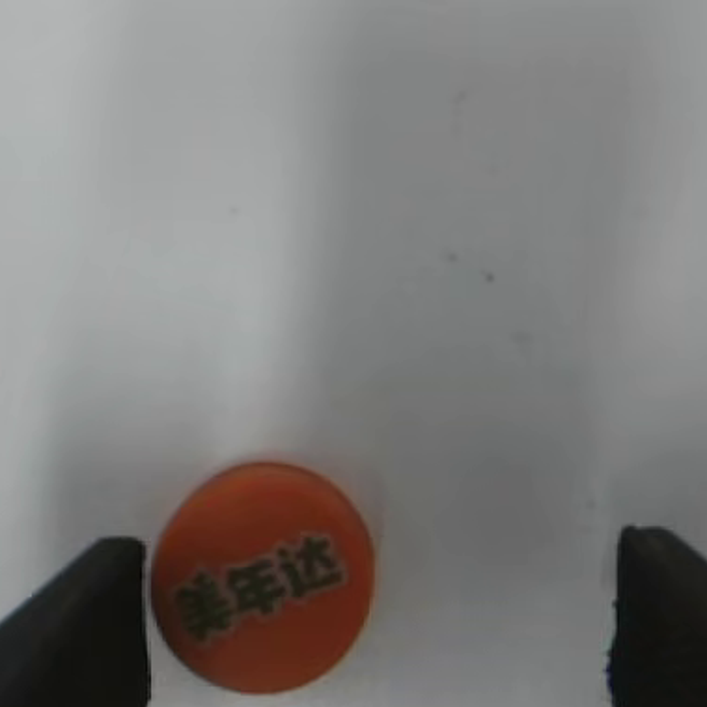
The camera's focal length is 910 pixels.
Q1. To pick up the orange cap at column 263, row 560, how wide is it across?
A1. Probably around 2.7 centimeters.

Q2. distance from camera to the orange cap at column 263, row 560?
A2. Somewhere near 11.0 centimeters.

